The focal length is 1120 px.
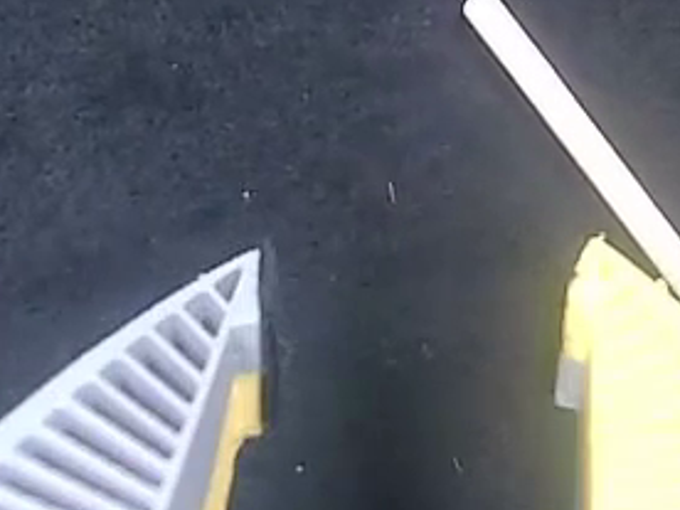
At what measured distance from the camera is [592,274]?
0.12m

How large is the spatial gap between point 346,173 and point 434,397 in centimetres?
3.5

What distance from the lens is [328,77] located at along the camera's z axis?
16.2 centimetres

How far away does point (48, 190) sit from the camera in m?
0.16

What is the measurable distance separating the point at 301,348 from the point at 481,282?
0.092ft

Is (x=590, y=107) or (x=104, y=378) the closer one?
(x=104, y=378)

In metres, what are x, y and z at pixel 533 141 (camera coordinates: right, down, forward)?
(0.029, -0.017, 0.166)

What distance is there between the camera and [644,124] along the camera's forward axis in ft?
0.55

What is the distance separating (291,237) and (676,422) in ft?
0.24

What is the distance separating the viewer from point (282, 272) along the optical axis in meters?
0.16

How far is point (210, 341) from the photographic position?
0.12 m

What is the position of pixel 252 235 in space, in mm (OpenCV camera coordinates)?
(-12, -3, 161)

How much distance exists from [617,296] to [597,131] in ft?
0.17

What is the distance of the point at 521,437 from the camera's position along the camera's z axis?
16.6 centimetres

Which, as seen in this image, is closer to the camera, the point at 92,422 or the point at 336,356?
the point at 92,422

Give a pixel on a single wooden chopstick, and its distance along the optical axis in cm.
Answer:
[577, 139], 16.6 cm

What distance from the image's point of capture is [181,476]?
0.321 feet

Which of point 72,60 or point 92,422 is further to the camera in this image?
point 72,60
